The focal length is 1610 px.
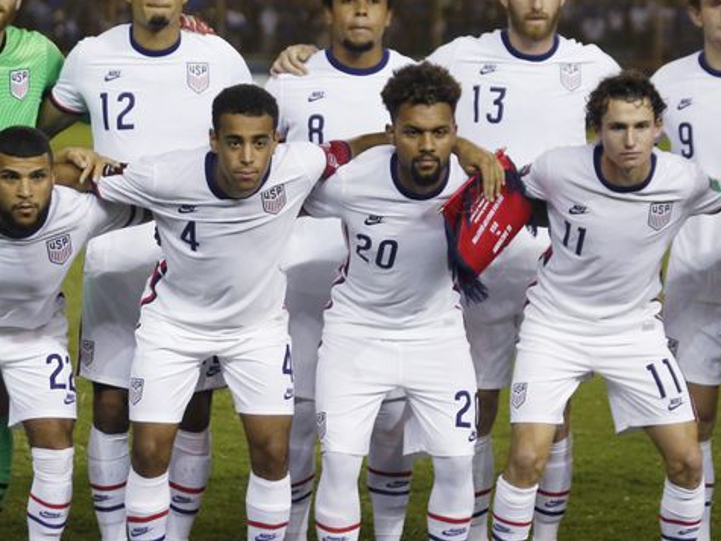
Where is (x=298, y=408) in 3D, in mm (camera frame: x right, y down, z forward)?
(-244, 536, 6345)

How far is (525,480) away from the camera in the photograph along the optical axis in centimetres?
575

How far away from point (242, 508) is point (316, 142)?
1.93 meters

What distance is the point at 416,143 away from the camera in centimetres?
559

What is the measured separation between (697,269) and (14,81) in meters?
2.78

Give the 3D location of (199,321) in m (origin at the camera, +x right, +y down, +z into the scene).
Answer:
(-0.57, 0.18, 5.77)

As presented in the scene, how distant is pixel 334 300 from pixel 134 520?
1066mm

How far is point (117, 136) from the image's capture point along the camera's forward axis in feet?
20.6

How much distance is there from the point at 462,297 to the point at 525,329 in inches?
14.5

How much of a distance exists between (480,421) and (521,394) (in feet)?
2.14

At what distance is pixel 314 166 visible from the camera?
5.77 metres

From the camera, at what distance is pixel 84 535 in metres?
6.87

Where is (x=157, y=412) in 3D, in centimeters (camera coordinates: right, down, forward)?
(-72, 50, 573)

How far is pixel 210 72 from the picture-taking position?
6.33 meters

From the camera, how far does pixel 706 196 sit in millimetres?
5850

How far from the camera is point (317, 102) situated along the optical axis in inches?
248

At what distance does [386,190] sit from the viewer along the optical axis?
576 centimetres

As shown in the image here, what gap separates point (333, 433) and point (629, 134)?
147 centimetres
